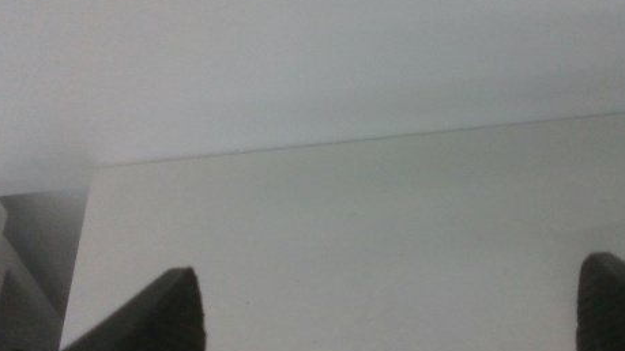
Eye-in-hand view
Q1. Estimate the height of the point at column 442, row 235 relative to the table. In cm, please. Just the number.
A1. 0.0

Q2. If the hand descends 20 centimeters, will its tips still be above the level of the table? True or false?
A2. True

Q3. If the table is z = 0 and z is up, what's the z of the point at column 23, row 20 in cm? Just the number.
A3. 21.2

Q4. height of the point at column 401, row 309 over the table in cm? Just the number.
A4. 0.0

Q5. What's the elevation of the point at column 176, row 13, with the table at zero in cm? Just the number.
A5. 20.5

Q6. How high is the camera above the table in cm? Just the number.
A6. 54.6

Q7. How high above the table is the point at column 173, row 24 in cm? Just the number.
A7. 19.4

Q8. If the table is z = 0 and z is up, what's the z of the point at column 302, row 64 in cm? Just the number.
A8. 12.6

